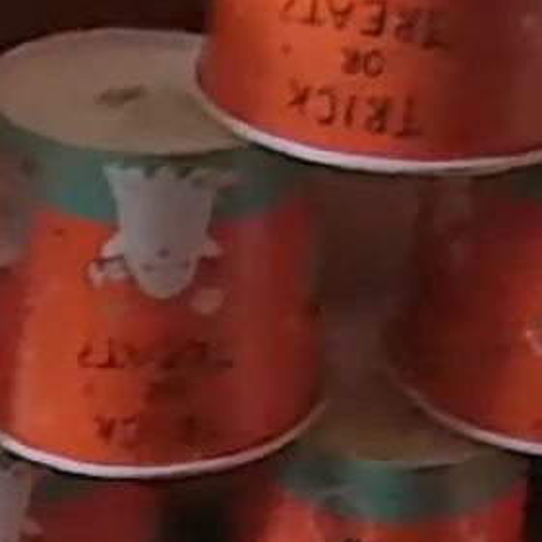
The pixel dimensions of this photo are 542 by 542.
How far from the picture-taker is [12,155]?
546 millimetres

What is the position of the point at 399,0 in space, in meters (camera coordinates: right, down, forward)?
(0.045, -0.093, 0.497)

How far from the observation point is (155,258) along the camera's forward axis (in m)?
0.537

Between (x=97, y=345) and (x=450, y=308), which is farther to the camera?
(x=450, y=308)

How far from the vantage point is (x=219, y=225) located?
21.88 inches

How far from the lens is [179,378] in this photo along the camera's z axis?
0.565 m

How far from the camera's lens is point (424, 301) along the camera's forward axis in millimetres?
631

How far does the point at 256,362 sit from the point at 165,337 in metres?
0.047

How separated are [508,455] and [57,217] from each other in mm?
217

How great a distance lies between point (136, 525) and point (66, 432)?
7.8cm

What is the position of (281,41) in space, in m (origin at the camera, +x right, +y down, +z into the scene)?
(0.004, -0.083, 0.524)

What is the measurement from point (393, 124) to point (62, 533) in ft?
0.783

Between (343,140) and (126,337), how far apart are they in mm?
116

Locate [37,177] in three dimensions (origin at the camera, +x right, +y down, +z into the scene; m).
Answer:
(-0.087, -0.035, 0.542)

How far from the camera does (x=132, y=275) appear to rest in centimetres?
54.2

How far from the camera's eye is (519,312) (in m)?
0.603

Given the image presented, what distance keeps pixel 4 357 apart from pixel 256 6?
0.183m

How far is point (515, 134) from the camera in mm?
525

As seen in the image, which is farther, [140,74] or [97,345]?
[140,74]

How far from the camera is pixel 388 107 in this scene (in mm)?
511
